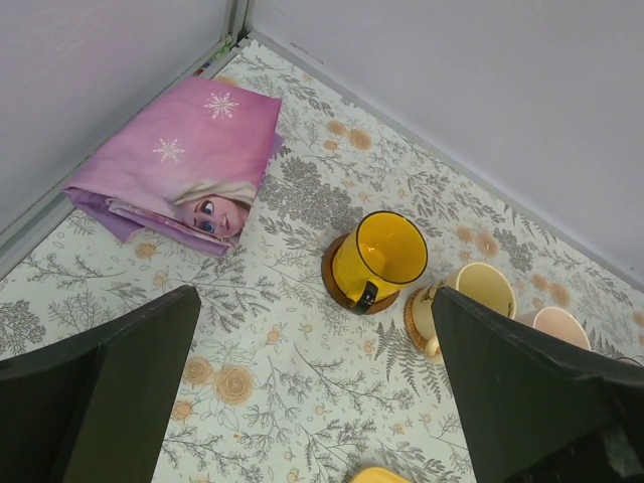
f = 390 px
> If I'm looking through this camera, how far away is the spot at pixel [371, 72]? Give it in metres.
Depth: 0.624 m.
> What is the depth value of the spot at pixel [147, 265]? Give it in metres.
Looks like 0.421 m.
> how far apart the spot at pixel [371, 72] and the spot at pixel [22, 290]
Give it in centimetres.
They're about 54.8 cm apart.
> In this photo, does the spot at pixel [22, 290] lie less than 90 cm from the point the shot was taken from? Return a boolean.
true
